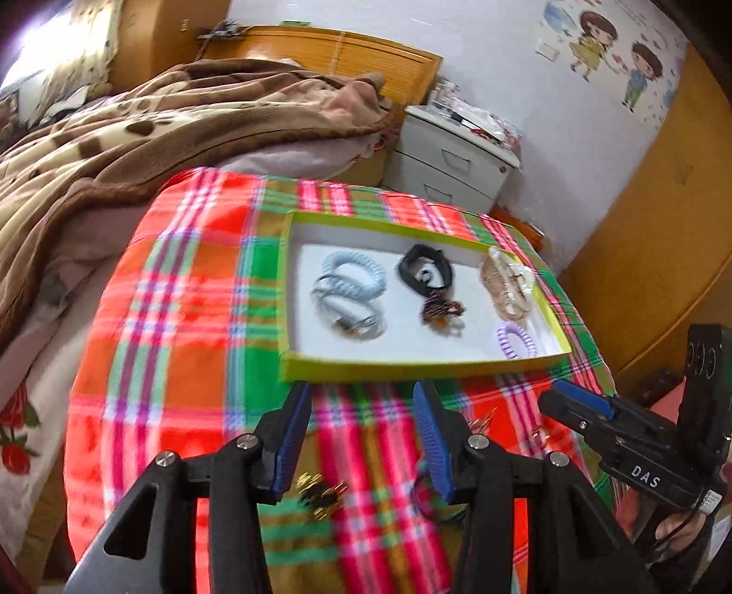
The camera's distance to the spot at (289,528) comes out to 110 mm.
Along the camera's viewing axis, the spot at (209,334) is 172 mm out.
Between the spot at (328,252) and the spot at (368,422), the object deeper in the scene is the spot at (328,252).
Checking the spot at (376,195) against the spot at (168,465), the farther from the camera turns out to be the spot at (376,195).
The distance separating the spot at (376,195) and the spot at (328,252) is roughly 150 mm.
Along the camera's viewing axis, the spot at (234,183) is 290 mm out.
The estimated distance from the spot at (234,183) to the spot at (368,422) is 292 mm.
